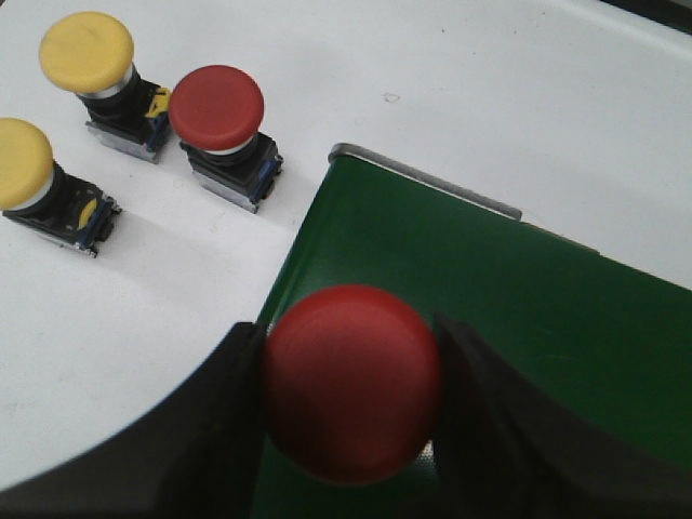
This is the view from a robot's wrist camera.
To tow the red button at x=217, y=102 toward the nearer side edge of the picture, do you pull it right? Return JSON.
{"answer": "no"}
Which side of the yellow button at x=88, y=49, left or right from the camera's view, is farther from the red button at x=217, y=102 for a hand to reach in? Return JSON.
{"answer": "left"}
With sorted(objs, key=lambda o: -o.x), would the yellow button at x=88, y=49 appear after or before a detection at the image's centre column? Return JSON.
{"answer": "after"}
